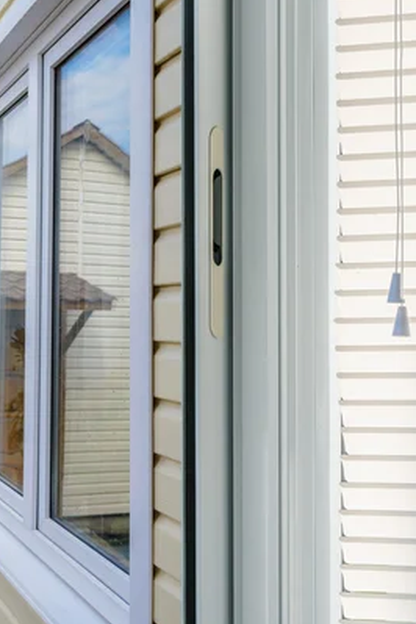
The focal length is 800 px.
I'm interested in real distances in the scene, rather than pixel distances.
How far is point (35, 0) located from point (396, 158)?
1439 mm

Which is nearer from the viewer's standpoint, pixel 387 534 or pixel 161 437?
pixel 387 534

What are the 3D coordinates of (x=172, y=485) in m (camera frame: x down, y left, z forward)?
(0.29, 0.06, 1.33)

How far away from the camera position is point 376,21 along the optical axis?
0.99 m

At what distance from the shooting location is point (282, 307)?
2.99 feet

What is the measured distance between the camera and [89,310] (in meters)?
1.98

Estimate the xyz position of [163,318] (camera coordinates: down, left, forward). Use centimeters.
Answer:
(1, 8, 138)

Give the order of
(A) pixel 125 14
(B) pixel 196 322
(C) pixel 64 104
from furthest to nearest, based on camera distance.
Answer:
(C) pixel 64 104 → (A) pixel 125 14 → (B) pixel 196 322

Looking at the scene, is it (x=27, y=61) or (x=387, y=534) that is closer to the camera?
(x=387, y=534)

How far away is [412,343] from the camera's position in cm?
96

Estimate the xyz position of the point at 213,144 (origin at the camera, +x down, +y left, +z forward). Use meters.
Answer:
(-0.18, -0.01, 0.85)

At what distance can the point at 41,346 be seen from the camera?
2234mm

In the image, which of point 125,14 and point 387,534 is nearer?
point 387,534

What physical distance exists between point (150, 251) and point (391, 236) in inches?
21.9

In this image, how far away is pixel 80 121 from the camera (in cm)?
208

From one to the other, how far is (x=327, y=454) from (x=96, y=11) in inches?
54.1

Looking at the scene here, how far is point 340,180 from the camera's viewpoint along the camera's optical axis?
992 mm

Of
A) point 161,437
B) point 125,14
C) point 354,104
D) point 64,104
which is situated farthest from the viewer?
point 64,104

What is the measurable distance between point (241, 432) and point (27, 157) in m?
1.76

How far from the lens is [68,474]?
82.3 inches

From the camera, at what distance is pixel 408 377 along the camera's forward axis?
962 millimetres

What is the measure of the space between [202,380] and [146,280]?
0.62 metres

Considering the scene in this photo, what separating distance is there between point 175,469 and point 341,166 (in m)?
0.60
